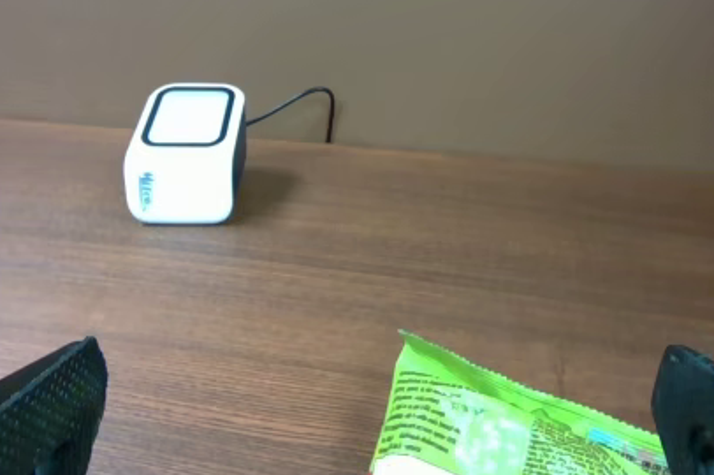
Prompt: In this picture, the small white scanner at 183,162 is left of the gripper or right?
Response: My answer: left.

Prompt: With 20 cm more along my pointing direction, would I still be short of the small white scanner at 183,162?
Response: Yes.

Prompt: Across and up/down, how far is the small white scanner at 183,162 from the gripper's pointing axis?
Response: Move 16.2 cm to the left and 12.2 cm down.

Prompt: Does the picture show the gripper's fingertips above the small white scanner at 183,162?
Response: No.

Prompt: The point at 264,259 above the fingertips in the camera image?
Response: Yes.

